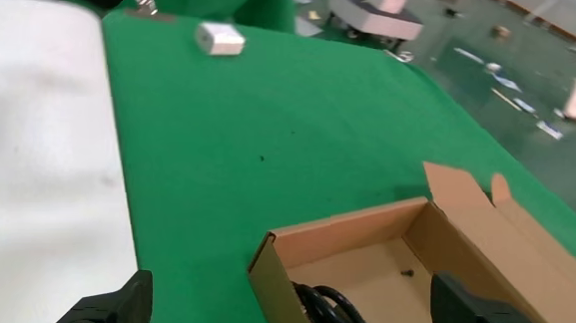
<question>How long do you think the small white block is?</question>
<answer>7.1 cm.</answer>
